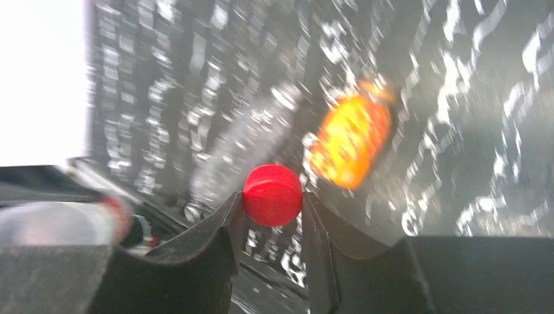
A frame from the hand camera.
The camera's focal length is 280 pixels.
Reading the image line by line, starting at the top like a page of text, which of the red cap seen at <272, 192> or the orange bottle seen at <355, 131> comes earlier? the orange bottle
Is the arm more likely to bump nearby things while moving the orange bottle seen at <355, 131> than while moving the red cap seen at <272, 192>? yes
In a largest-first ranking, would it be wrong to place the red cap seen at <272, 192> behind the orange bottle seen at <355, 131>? no
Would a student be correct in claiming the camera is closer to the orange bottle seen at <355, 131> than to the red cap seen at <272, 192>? no
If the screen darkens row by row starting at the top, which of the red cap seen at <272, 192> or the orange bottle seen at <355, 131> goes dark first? the orange bottle
